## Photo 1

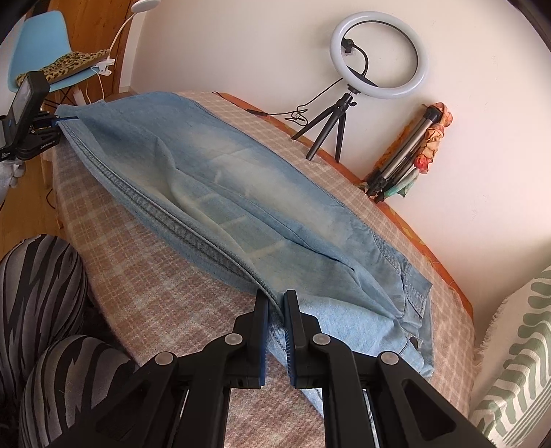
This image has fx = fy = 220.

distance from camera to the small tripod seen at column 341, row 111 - 0.502 m.
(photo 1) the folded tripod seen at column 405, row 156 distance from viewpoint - 0.461 m.
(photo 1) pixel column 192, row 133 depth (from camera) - 0.414 m.
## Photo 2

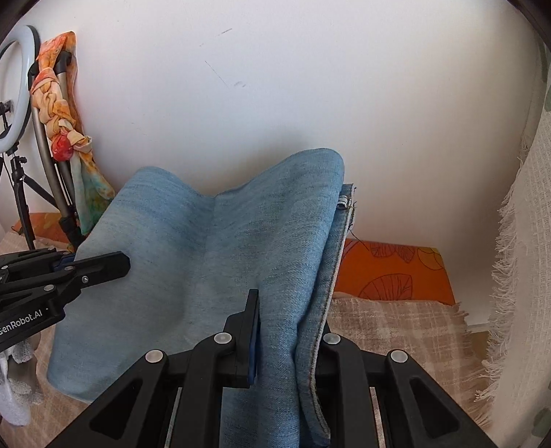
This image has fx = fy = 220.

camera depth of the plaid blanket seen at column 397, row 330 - 0.182 m.
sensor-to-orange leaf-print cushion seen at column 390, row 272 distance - 0.249 m.
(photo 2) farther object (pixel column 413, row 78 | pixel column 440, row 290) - Pixel column 440, row 290.
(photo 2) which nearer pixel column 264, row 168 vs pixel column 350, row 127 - Pixel column 350, row 127.
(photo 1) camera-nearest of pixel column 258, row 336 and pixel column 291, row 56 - Pixel column 258, row 336.
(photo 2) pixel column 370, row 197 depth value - 0.243 m.
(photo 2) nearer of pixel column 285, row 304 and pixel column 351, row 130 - Pixel column 285, row 304.
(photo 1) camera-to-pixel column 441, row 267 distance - 0.524 m.
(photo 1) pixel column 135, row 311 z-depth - 0.176 m.
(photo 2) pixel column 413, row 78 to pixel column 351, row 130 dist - 0.085 m.
